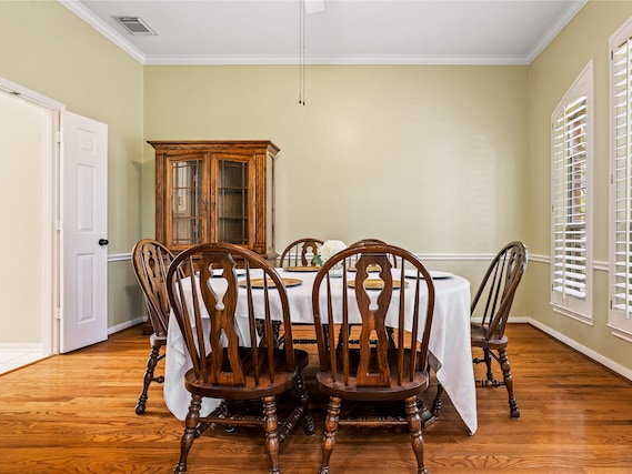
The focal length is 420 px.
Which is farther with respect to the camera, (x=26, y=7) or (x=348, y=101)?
(x=348, y=101)

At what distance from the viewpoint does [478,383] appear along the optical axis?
228 cm

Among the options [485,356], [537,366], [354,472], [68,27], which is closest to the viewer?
[354,472]

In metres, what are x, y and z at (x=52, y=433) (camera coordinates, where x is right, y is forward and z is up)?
(-1.28, 2.10, -0.96)

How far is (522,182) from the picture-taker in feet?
14.6

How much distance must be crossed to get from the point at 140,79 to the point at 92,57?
785 mm

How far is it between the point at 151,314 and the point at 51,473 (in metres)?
0.79

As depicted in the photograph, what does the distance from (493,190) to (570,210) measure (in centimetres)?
100

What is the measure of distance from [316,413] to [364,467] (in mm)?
576

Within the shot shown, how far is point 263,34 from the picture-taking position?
13.3 ft

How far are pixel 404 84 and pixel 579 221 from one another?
7.33 feet

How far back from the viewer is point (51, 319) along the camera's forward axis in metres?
3.46

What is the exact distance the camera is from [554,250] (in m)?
3.80

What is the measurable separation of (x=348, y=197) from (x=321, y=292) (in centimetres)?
282

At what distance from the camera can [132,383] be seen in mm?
2766

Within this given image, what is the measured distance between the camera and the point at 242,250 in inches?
59.4

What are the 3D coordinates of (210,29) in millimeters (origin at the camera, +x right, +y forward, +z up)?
(-990, 3991, 1956)

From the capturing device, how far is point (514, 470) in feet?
5.56

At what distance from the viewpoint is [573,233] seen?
3.41 metres

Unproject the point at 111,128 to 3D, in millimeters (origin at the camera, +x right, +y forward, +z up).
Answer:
(-2000, 4187, 1067)

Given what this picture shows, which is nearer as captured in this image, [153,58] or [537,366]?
[537,366]

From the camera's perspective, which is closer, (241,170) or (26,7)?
(26,7)

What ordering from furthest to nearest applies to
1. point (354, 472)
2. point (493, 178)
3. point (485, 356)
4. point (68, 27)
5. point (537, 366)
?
point (493, 178), point (68, 27), point (537, 366), point (485, 356), point (354, 472)
